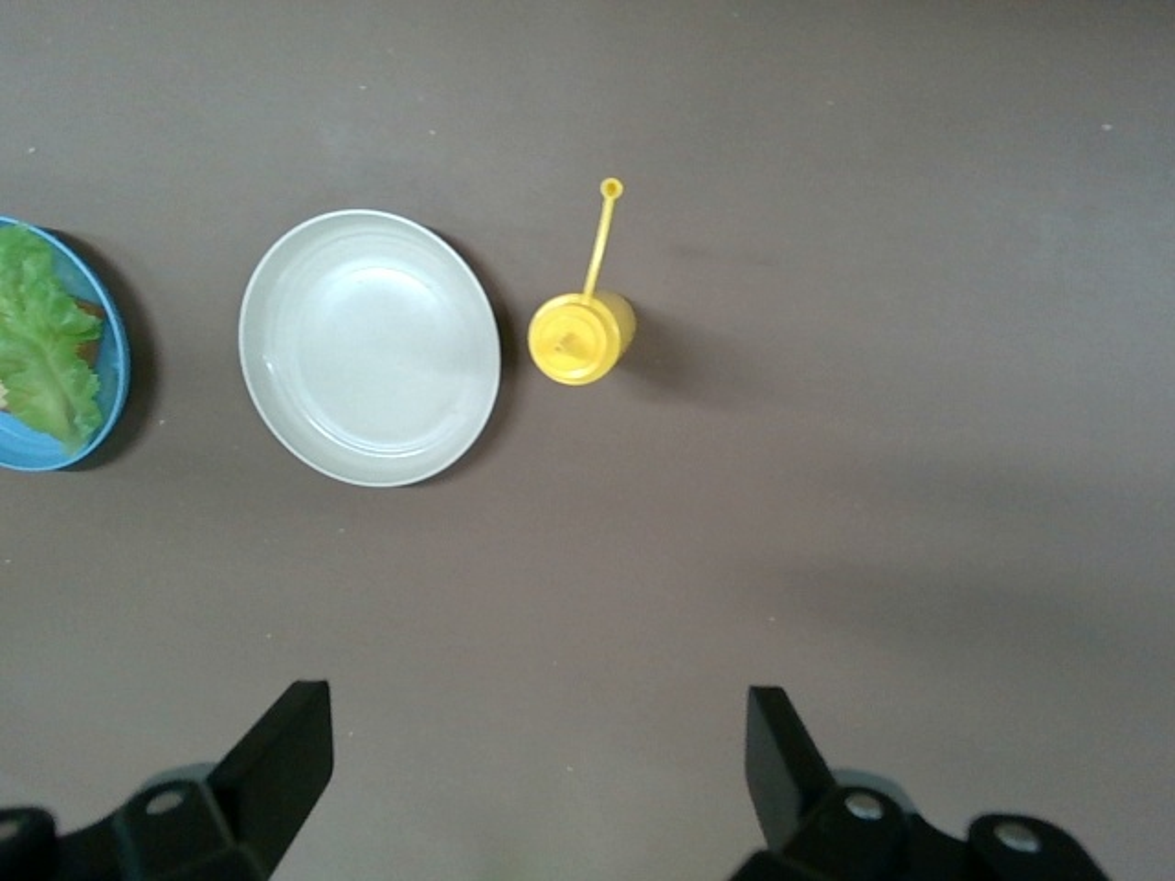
For my lab report, what is the width of the cream-white plate seen at x=369, y=331?
19.5 centimeters
i need the depth for the blue plate seen at x=26, y=450
57.0 centimeters
